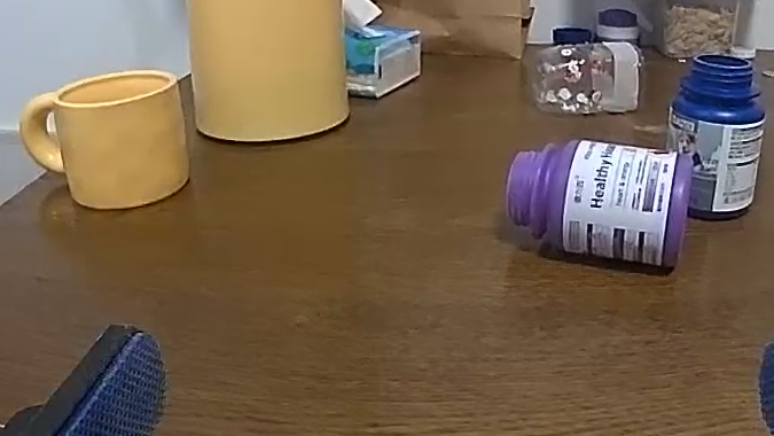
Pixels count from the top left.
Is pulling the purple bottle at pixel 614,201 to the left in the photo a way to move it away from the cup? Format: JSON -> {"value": "no"}
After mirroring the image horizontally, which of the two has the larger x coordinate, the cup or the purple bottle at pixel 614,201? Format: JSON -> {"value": "the cup"}
